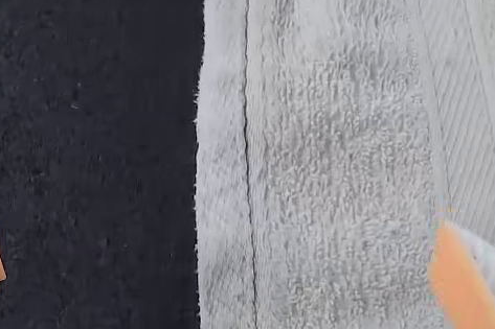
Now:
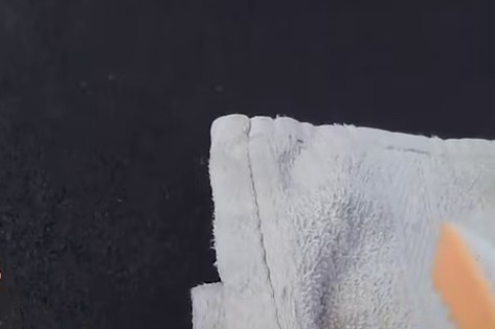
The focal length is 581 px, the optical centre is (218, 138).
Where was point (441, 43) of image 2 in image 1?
out of view
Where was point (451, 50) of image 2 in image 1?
out of view
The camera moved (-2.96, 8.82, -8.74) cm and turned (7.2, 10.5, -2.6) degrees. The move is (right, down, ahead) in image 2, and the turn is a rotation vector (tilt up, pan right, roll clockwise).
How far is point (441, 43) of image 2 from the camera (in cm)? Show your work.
Same point in image 1: out of view, so can't triangulate
Depth by eye: about 24.7 cm
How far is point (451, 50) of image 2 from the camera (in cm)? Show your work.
Same point in image 1: out of view, so can't triangulate
Depth by eye: about 24.6 cm
